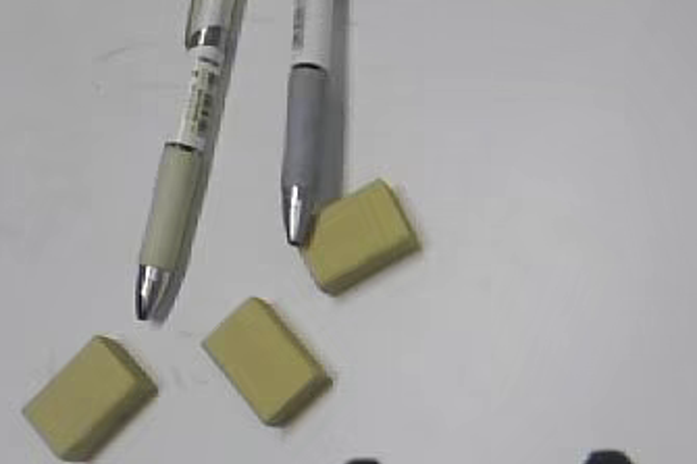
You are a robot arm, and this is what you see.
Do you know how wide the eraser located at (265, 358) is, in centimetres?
2.2 centimetres, roughly.
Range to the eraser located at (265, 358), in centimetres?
Looks like 27.9 centimetres.
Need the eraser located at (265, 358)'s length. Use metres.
Somewhere around 0.033 metres.
